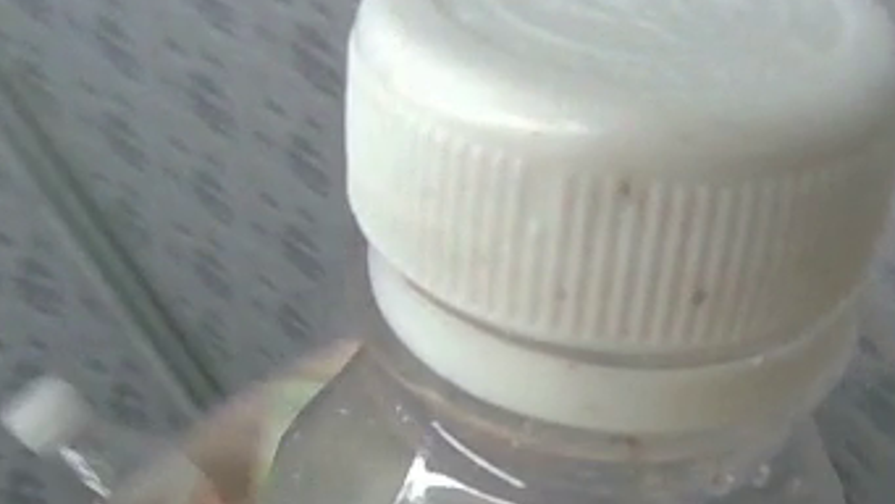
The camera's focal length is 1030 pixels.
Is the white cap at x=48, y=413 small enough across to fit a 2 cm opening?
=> Nope
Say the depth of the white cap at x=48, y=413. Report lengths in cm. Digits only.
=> 45.6
